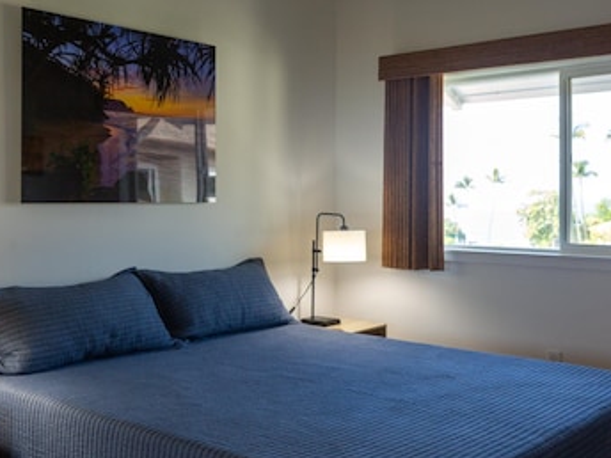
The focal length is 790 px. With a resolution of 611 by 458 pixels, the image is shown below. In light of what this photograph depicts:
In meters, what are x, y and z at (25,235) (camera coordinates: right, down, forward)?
(-1.23, 0.03, 3.50)

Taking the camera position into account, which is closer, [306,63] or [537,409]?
[537,409]

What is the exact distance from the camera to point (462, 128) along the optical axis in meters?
4.62

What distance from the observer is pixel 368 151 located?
15.9ft

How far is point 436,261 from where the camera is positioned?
14.7ft

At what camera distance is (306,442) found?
7.32 feet

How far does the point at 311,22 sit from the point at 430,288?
1.78 m

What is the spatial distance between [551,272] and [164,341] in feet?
6.66

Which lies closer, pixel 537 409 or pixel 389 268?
pixel 537 409

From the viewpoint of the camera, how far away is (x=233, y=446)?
7.20 feet

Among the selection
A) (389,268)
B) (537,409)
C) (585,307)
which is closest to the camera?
(537,409)

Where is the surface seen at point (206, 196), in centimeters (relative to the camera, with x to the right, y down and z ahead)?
(-53, -18, 426)

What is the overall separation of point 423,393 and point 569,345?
1577mm

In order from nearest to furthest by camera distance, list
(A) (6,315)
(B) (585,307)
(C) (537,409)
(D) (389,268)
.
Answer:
(C) (537,409) → (A) (6,315) → (B) (585,307) → (D) (389,268)

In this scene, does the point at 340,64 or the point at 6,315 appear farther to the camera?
the point at 340,64

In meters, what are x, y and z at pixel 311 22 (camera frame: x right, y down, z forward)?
(0.04, -1.27, 4.88)

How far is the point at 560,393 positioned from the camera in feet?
9.23

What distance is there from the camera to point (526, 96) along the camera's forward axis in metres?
4.33

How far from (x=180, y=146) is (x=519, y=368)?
2.03 meters

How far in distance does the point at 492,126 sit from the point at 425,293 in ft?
3.39

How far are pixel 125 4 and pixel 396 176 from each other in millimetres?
1755

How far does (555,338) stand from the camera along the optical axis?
13.5 ft

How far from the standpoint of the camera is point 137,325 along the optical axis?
11.4 ft
